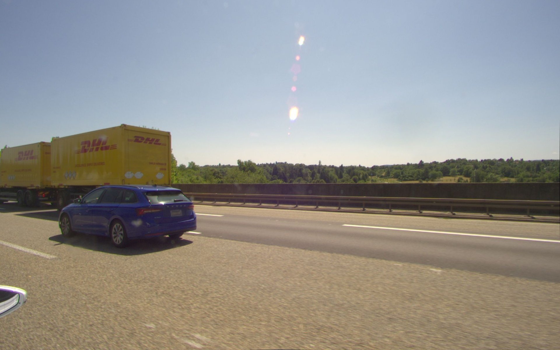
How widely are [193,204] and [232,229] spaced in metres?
2.87

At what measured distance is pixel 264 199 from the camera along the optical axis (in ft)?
58.7

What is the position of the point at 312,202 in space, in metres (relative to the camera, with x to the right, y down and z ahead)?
(1.98, 1.29, 17.52)

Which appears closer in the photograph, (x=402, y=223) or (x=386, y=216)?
(x=402, y=223)

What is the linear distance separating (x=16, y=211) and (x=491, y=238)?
2198cm

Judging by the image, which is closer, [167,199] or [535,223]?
[167,199]

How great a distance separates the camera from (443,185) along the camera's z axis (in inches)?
546

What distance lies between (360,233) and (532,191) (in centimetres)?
899

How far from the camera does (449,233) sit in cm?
903

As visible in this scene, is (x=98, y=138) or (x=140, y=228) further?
(x=98, y=138)

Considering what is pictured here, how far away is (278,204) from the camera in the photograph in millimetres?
17836

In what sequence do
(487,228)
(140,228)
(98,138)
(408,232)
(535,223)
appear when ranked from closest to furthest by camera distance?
(140,228) < (408,232) < (487,228) < (535,223) < (98,138)

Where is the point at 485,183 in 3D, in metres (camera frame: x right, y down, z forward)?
(9.30, 0.16, 12.96)

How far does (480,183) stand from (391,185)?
3865 millimetres

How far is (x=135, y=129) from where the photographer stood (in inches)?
515

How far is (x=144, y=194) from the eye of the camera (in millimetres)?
6504

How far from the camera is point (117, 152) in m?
12.9

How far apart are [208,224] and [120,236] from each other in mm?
4057

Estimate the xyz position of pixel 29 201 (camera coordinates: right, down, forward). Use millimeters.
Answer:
(-16575, 1321, 18883)

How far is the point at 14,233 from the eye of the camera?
28.9 feet

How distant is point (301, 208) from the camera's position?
16031mm

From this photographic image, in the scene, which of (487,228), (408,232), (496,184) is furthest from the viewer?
(496,184)

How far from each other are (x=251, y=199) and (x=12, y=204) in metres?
16.7
